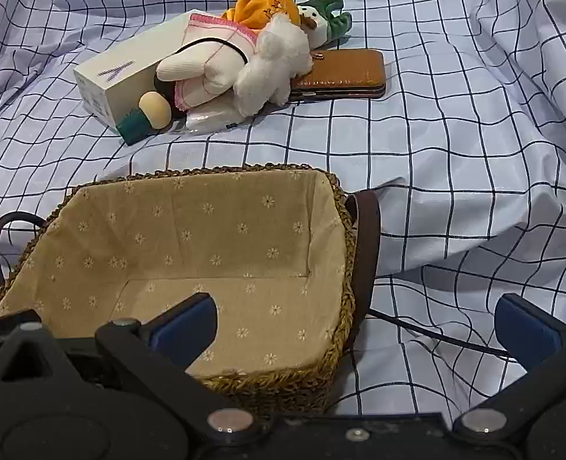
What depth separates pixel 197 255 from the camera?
0.371 metres

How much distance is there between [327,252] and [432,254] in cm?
10.5

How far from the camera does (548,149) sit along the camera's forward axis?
0.304 m

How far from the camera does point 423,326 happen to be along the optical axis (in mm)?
339

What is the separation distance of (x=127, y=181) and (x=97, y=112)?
5.37 inches

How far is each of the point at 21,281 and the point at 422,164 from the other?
12.75 inches

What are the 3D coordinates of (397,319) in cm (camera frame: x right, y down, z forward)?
(8.9, 7.2, 33.4)

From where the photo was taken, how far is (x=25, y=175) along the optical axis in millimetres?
406

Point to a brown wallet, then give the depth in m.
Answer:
(342, 76), 0.404 m

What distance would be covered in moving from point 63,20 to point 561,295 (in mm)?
782

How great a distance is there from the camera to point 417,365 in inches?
10.64

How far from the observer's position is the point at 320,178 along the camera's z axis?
320 mm

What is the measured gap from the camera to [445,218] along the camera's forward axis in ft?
1.076

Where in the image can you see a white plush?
(267,70)

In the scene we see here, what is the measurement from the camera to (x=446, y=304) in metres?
0.364

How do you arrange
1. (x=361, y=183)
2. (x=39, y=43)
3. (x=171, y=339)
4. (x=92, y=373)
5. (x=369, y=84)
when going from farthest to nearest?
1. (x=39, y=43)
2. (x=369, y=84)
3. (x=361, y=183)
4. (x=171, y=339)
5. (x=92, y=373)

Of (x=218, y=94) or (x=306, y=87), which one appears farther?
(x=306, y=87)

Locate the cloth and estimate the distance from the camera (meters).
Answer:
[464, 99], 0.376 meters

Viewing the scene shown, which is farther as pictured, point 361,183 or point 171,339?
point 361,183

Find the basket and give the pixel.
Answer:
[174,250]

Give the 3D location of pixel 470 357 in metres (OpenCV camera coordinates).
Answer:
(0.150, 0.108, 0.325)
